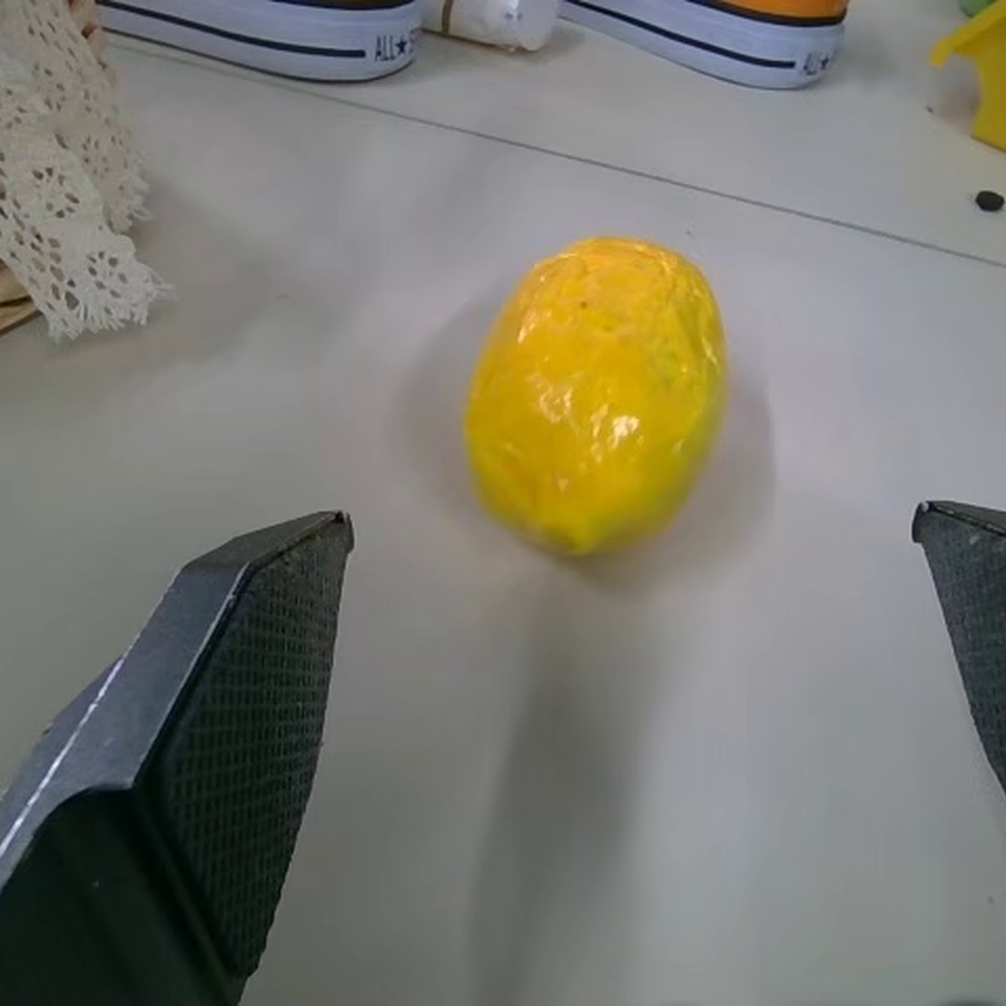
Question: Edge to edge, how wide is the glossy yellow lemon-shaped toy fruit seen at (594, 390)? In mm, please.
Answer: Roughly 47 mm

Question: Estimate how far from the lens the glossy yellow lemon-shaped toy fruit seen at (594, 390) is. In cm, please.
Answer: Roughly 14.2 cm

